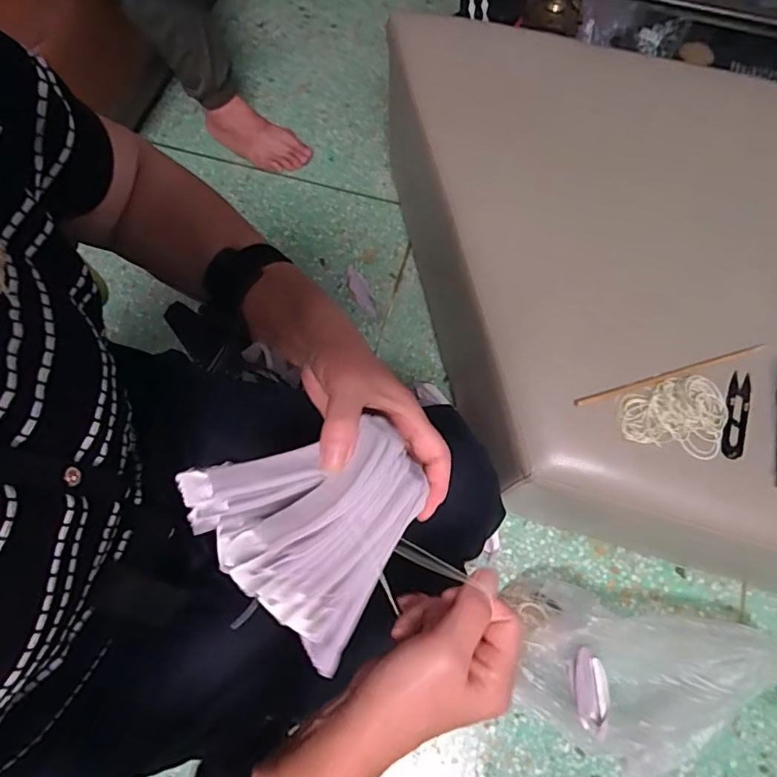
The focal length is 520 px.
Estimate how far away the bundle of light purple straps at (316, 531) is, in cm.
30.2
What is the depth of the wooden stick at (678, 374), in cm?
58.7
